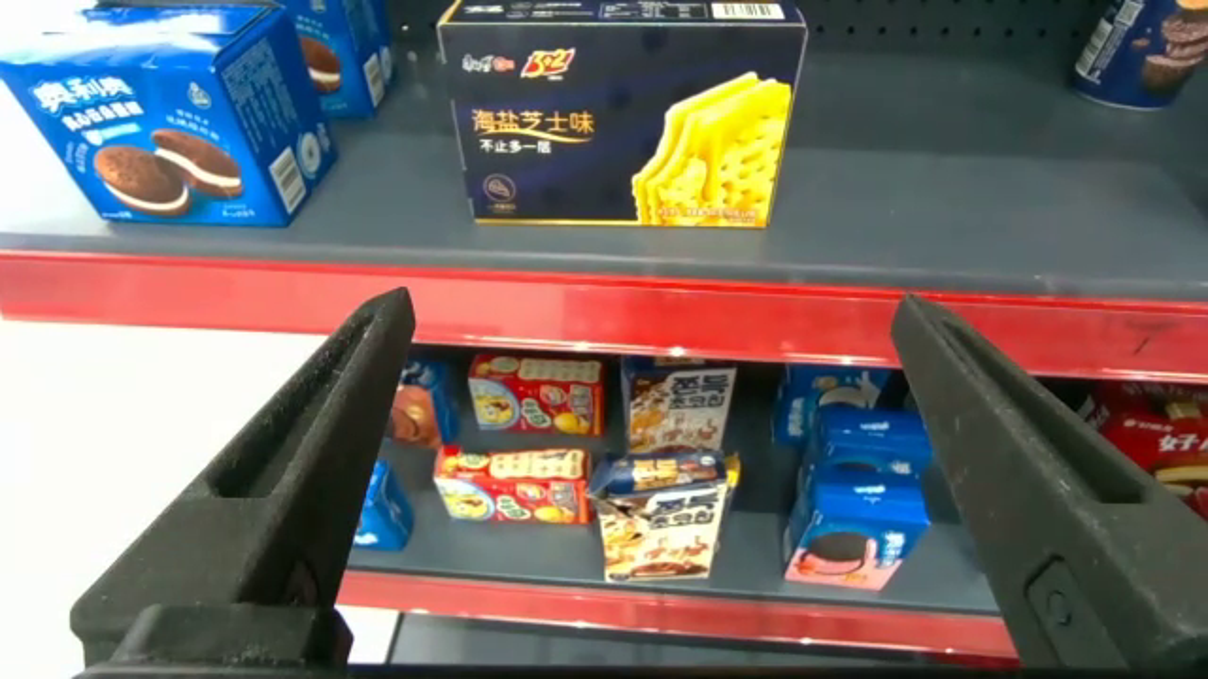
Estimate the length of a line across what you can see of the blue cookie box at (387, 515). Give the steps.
Real span ~ 7.4 cm
Edges: (378, 550), (397, 479)
Span in the image = sqrt((397 - 378)**2 + (550 - 479)**2) = 73 px
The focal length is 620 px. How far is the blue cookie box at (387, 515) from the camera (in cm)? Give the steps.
Depth = focal length * real span / span in the image = 620 * 7.4 / 73 = 62.8 cm
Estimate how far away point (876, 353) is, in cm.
29.2
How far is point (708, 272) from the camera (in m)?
0.307
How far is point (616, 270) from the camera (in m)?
0.304
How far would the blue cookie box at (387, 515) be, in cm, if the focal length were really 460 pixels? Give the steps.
Depth = focal length * real span / span in the image = 460 * 7.4 / 73 = 46.6 cm
